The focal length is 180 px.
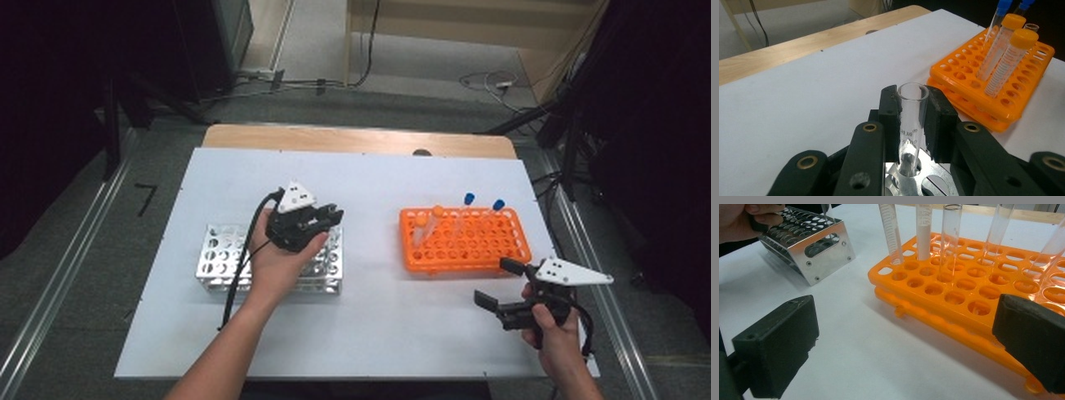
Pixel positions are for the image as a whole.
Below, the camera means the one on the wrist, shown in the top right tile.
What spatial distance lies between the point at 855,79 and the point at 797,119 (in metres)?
0.107

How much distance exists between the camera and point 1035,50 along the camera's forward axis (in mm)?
315

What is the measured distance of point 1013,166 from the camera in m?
0.054

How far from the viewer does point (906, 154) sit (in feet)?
0.325

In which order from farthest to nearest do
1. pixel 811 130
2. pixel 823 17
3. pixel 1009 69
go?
pixel 823 17, pixel 811 130, pixel 1009 69

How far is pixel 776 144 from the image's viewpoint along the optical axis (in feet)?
0.667

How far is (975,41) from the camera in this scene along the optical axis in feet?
1.058

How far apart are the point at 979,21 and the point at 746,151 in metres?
1.200

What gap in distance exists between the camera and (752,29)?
129.6 centimetres

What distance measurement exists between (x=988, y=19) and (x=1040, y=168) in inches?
45.76

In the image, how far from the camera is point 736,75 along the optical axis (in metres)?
0.298

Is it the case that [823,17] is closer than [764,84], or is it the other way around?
[764,84]

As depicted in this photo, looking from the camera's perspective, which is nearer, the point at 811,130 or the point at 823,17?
the point at 811,130

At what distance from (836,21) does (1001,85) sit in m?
1.993

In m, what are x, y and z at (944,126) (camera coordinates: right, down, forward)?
(0.024, 0.013, 0.081)

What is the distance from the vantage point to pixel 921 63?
1.100 ft

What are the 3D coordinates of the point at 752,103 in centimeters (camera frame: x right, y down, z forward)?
(-18.9, 0.7, 23.8)
